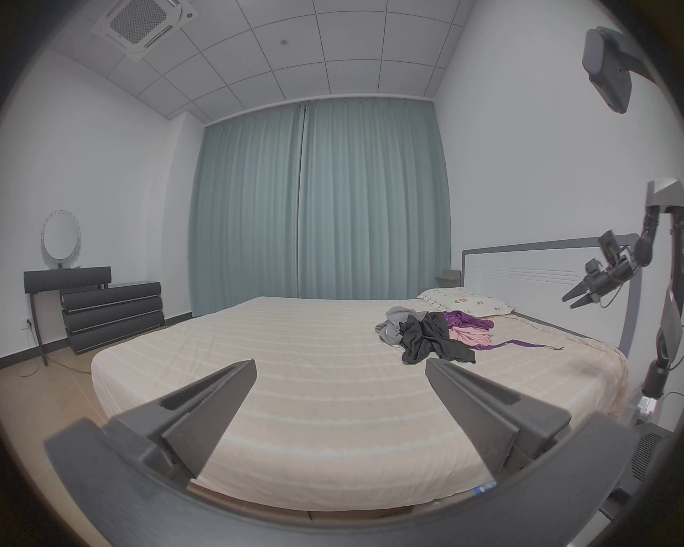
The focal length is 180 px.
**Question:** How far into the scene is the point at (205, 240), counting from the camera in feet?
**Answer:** 6.8 feet

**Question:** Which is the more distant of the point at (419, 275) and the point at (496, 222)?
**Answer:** the point at (419, 275)

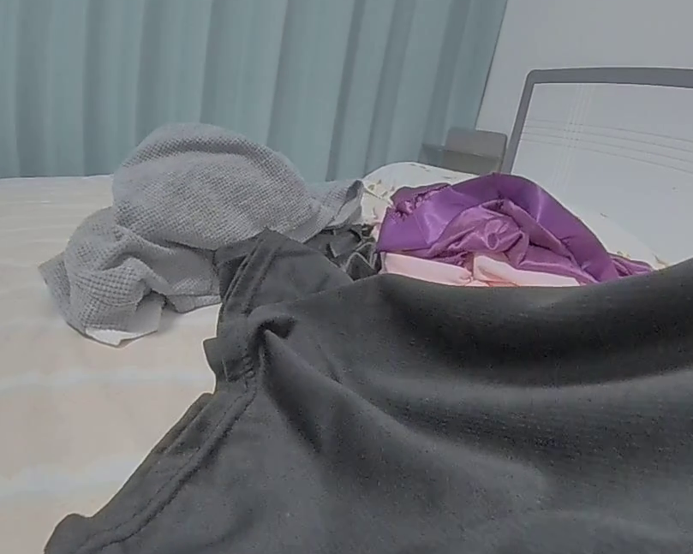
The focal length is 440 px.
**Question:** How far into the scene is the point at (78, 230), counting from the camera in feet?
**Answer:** 0.9 feet

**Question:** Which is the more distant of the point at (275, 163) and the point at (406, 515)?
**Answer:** the point at (275, 163)

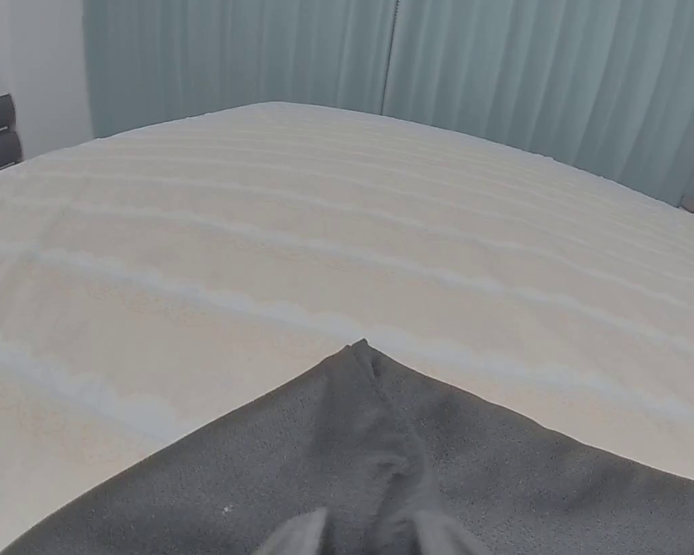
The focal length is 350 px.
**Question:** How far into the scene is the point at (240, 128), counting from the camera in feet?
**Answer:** 2.1 feet

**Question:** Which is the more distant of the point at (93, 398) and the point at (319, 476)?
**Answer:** the point at (93, 398)

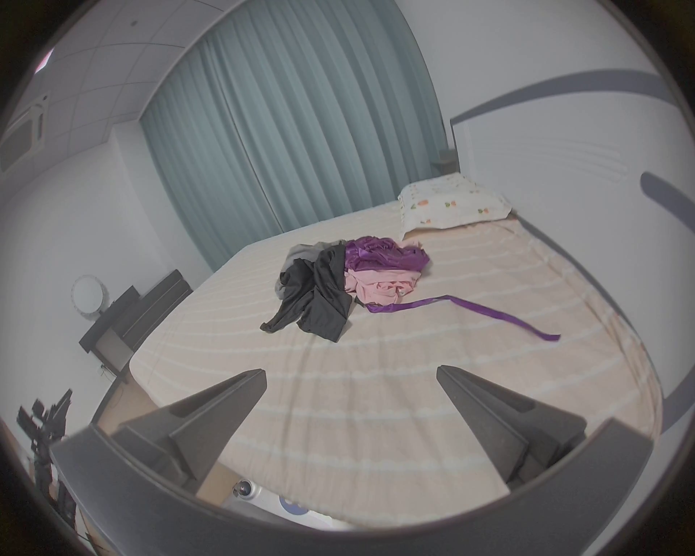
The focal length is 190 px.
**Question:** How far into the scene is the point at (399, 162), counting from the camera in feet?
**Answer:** 4.5 feet

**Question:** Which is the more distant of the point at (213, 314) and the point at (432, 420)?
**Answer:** the point at (213, 314)

